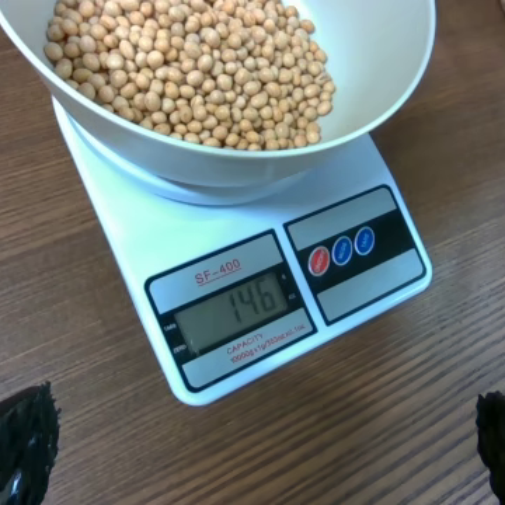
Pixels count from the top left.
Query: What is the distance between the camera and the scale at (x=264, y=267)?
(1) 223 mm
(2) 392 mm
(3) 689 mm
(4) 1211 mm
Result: 1
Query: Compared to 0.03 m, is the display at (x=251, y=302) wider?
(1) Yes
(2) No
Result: 2
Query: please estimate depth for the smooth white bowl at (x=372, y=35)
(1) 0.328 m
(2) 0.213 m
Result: 2
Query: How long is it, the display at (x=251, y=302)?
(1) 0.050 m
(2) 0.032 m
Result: 1
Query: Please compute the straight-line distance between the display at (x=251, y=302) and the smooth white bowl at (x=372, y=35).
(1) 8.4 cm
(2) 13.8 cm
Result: 2
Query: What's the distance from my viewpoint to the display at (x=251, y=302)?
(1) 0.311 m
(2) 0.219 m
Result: 2
